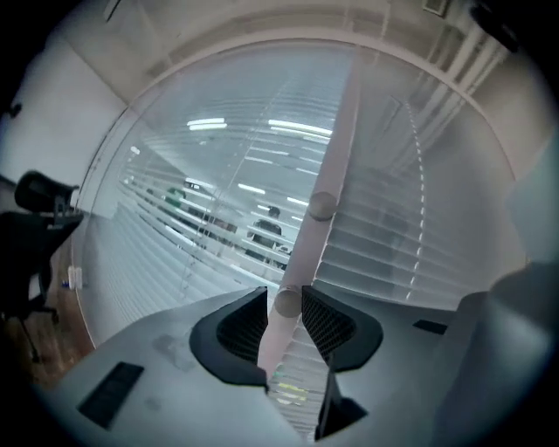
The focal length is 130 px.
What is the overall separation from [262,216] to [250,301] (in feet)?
0.420

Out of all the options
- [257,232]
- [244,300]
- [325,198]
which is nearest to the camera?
[244,300]

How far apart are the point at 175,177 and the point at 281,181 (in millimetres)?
224

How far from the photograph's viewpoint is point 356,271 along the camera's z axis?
149 mm

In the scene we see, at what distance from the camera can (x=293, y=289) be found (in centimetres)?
12.3

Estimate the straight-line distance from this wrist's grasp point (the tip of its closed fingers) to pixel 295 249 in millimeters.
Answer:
39

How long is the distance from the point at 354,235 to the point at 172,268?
0.287m

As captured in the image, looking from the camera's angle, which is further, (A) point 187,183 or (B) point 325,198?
(A) point 187,183

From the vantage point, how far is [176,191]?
218 mm

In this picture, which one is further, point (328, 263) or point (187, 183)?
point (187, 183)

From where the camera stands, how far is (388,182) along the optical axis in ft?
0.528

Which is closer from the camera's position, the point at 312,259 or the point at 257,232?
the point at 312,259

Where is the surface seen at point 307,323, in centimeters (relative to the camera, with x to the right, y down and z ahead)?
(2.1, 8.3, 9.2)

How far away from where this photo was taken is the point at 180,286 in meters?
0.172

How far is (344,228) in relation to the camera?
0.159m

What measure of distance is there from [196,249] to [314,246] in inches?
7.04

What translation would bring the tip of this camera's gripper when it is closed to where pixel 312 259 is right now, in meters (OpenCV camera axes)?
(0.025, -0.014, 0.025)

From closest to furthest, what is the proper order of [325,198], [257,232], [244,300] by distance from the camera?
1. [244,300]
2. [325,198]
3. [257,232]

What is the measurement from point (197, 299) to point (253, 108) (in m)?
0.378

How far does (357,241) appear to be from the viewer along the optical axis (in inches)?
6.10

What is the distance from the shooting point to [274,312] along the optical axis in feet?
0.419

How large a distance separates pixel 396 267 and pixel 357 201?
4.25 inches

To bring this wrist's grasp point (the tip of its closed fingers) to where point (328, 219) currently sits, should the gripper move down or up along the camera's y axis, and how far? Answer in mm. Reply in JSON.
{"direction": "up", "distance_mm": 57}

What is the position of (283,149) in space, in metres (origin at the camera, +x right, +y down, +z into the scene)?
(0.004, -0.120, 0.199)

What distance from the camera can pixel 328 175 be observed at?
0.499 ft

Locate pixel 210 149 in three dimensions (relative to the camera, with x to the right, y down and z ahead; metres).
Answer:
(-0.142, -0.147, 0.225)

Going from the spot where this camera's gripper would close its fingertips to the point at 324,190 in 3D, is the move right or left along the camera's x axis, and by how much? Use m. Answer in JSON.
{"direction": "right", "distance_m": 0.043}
